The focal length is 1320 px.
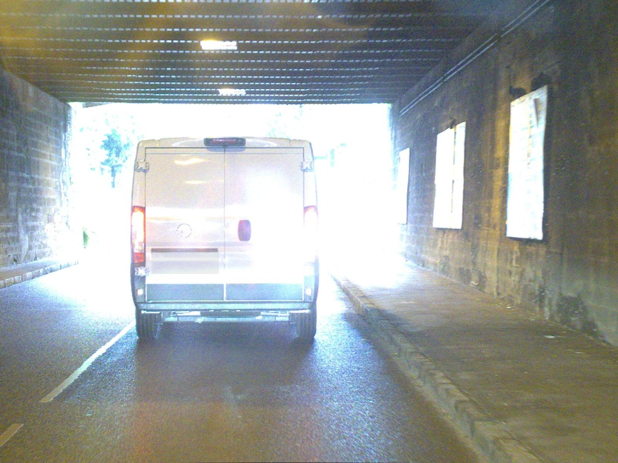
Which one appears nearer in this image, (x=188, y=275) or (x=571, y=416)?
(x=571, y=416)

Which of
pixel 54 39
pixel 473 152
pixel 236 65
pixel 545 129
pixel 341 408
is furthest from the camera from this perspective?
pixel 236 65

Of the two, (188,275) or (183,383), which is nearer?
(183,383)

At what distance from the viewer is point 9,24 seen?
22.3 m

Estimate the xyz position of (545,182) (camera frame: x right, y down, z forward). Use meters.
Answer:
(2.88, -0.59, 16.12)

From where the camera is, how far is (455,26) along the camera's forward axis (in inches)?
882

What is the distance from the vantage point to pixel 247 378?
1129cm

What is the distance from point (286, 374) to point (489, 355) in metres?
1.80

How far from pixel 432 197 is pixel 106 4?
10.2m

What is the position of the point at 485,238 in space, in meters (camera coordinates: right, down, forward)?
(2.77, 0.11, 20.84)

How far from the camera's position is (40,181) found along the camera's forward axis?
97.4ft

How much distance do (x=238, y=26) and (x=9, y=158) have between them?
6.61 meters

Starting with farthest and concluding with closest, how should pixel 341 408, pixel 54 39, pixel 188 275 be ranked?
pixel 54 39, pixel 188 275, pixel 341 408

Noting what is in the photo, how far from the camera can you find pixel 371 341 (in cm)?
1420

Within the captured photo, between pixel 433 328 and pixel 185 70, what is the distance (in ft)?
54.6

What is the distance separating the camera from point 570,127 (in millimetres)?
14871

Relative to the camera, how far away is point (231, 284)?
44.7ft

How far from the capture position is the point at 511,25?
18.6 meters

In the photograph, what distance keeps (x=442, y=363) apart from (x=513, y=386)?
1.44 meters

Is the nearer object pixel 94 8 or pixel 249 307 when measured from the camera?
pixel 249 307

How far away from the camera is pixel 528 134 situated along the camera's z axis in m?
17.1

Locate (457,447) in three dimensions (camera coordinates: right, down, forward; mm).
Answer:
(932, 1343, 8304)

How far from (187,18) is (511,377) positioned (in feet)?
43.5
